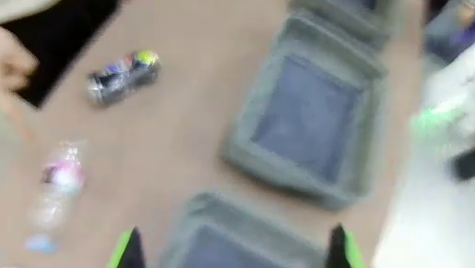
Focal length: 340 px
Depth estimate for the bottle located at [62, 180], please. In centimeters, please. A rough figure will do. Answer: Maybe 42cm.
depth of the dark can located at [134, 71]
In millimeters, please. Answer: I'd estimate 492mm.
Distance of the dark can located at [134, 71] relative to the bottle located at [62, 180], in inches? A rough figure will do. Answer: My estimate is 8in.
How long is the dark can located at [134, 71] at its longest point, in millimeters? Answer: Roughly 121mm at its longest.
